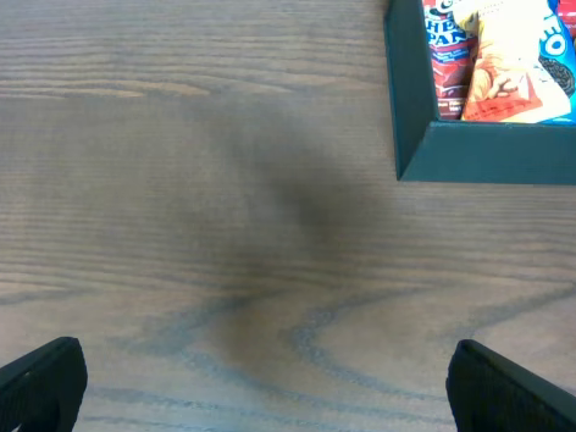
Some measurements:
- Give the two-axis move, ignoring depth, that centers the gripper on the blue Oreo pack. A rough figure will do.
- Right 8 inches, up 2 inches
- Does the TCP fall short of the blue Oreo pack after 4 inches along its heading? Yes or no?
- Yes
